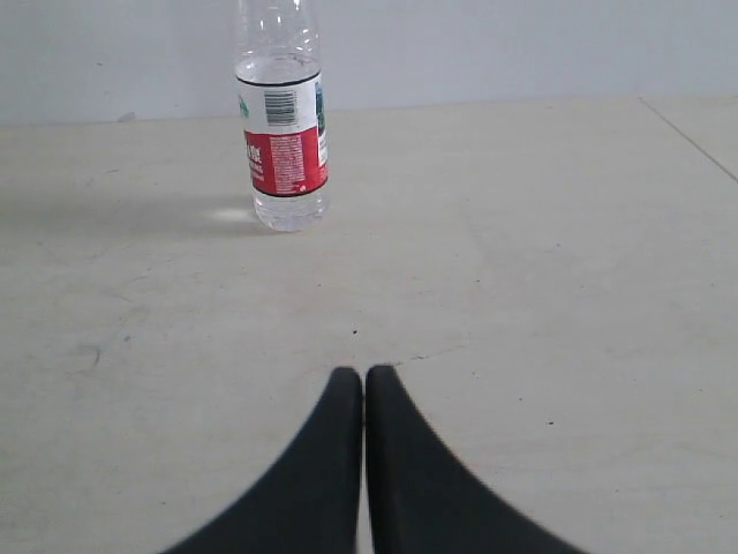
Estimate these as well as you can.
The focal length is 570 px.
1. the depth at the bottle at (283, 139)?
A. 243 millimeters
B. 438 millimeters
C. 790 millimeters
B.
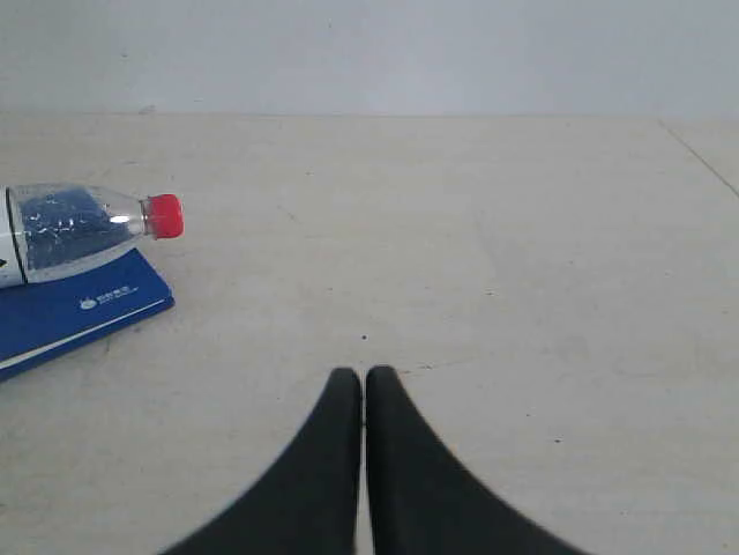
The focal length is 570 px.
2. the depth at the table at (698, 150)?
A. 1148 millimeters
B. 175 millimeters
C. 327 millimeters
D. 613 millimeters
D.
